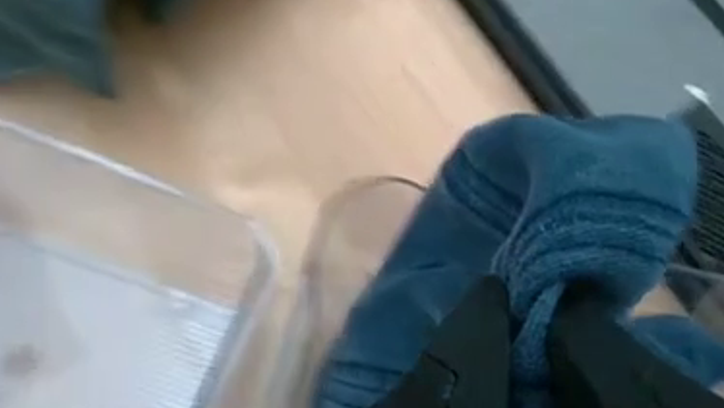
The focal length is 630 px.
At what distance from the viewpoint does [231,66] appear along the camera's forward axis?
415 mm

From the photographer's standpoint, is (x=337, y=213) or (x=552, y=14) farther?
(x=552, y=14)

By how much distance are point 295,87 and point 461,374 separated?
0.36 m

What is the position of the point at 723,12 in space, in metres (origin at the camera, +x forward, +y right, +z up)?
(1.606, 1.000, 0.533)

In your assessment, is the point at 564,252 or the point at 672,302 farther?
the point at 672,302

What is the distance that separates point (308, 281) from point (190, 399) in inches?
3.30

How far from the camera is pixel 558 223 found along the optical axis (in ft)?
0.33

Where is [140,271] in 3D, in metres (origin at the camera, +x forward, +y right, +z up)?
(0.359, -0.118, -0.037)

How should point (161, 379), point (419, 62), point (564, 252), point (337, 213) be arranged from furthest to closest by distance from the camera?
1. point (419, 62)
2. point (337, 213)
3. point (161, 379)
4. point (564, 252)

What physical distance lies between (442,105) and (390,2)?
90 mm

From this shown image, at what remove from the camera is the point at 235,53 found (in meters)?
0.42

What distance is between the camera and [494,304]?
8.9cm

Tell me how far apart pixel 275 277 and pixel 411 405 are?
11.87 inches

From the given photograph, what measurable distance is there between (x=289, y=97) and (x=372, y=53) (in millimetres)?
65

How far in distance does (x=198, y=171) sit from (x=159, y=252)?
0.173 feet

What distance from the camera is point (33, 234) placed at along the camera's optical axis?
366 millimetres

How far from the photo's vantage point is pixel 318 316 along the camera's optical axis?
35.2cm

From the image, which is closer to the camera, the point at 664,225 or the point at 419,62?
the point at 664,225

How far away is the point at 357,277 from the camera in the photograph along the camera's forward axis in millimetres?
360

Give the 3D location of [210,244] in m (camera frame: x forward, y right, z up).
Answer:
(0.367, -0.083, -0.023)

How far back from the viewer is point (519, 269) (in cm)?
9.5

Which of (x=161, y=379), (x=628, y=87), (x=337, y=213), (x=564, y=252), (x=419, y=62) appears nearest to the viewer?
(x=564, y=252)

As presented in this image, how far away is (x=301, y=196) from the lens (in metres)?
0.38
